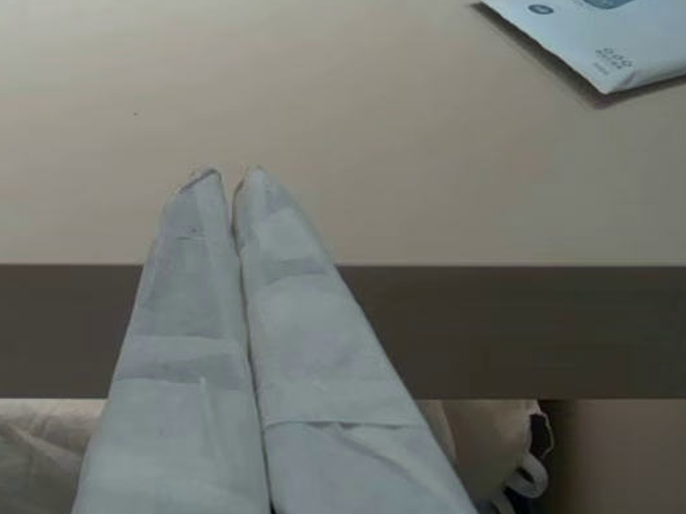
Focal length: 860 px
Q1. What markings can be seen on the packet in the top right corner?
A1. It has small dark printed symbols and text, along with a dark rounded shape near the top edge.

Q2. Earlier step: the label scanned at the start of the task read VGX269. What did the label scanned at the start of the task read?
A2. The label read VGX269.

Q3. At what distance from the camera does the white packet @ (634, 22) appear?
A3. The estimated depth of the white packet @ (634, 22) from the camera is 466 mm.

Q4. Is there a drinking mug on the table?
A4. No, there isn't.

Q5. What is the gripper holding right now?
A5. The gripper isn't holding anything that can be seen, and its two fingers are close together.

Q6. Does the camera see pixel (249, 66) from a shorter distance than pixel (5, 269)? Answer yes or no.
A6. no

